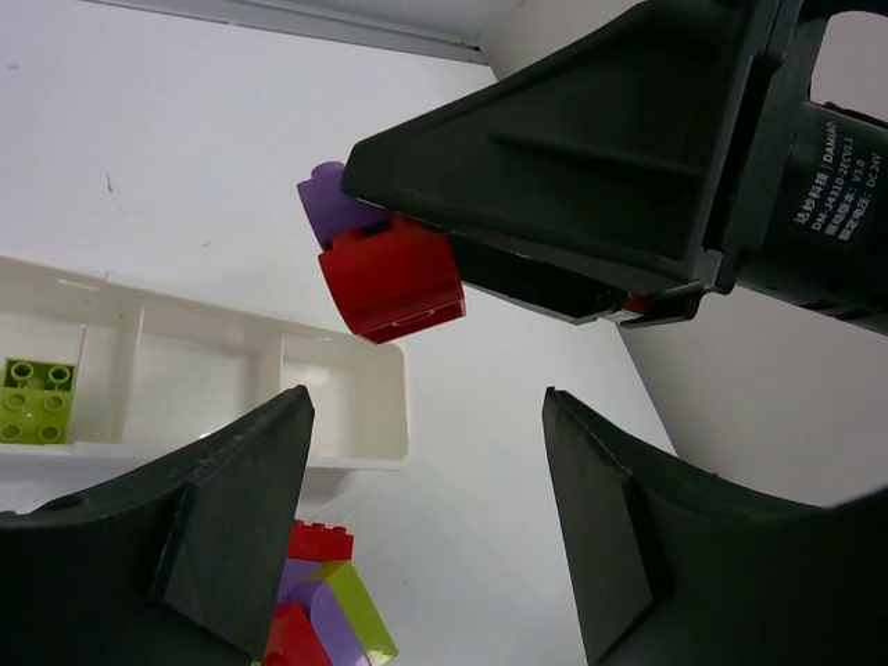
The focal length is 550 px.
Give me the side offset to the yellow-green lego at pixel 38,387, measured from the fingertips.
Left 8.4in.
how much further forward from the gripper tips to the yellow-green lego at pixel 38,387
3.3in.
